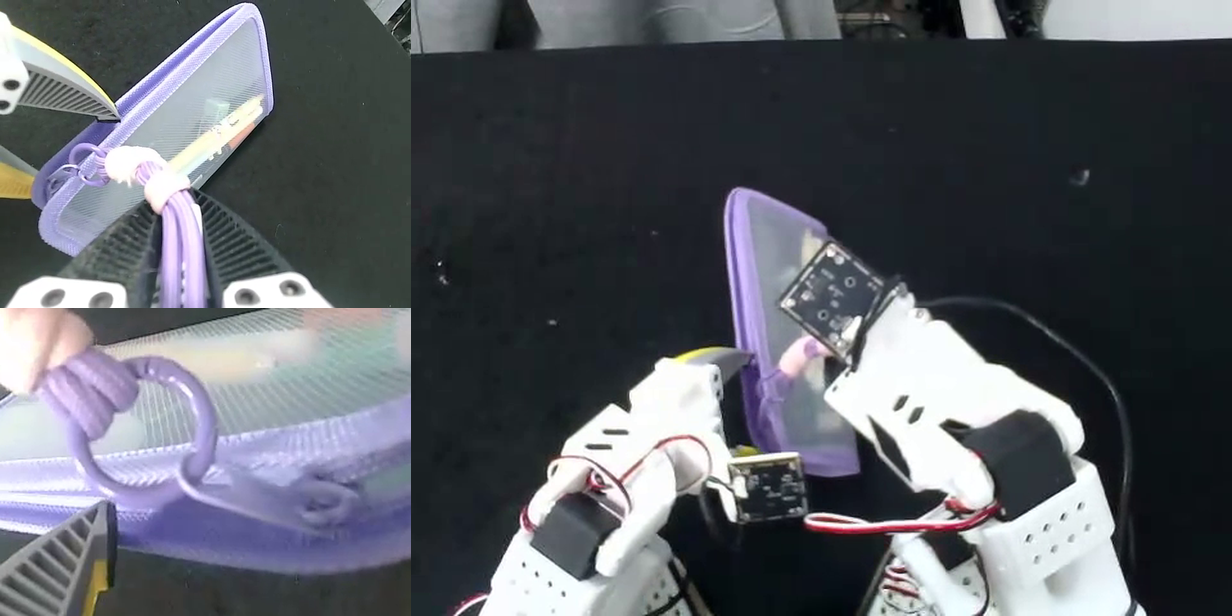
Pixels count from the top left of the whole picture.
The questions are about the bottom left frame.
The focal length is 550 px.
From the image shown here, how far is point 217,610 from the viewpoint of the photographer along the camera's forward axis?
0.24m

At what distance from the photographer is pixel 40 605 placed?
0.09 meters

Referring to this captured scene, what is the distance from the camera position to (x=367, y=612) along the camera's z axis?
196 mm

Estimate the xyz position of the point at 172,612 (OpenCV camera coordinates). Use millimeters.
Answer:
(-15, 69, 256)

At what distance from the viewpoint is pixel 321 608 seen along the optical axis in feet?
0.69

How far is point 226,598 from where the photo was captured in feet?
0.77

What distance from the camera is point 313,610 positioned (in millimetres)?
211

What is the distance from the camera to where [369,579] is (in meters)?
0.20

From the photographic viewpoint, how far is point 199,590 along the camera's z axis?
0.807 ft
